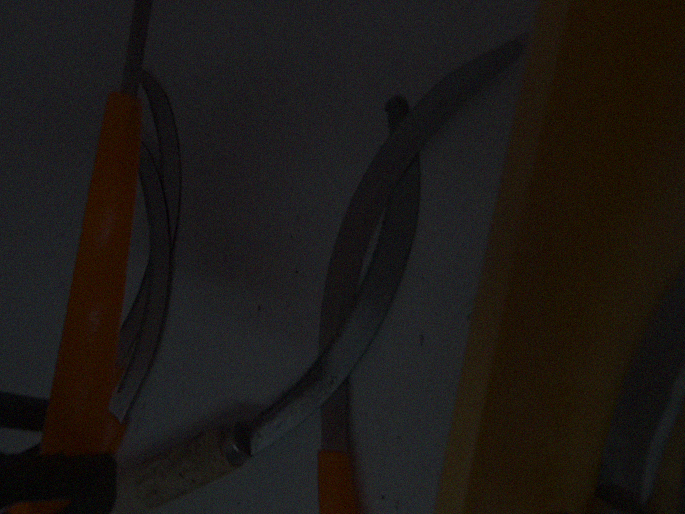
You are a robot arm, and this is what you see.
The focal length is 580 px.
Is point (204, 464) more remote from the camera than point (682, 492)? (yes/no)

Yes

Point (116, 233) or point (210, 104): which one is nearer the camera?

point (116, 233)

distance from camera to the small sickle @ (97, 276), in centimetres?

18.7

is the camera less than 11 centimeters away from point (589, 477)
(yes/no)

No

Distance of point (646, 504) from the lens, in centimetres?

18.8

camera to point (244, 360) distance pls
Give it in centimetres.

29.6

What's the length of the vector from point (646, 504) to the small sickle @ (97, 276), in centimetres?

18.2

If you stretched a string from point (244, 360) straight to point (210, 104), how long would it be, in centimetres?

13.6

